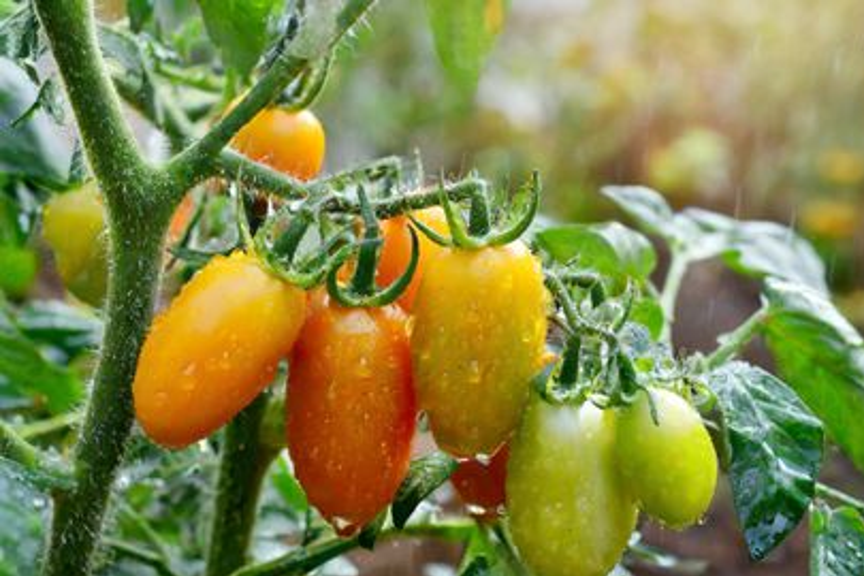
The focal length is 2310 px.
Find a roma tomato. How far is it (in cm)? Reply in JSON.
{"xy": [350, 410], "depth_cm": 43.3}
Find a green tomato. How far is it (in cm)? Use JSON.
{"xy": [568, 496], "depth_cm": 43.6}
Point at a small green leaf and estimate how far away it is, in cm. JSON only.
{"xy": [833, 374], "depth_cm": 52.9}
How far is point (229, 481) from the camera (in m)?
0.54
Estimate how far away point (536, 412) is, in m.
0.44
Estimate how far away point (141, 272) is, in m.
0.45
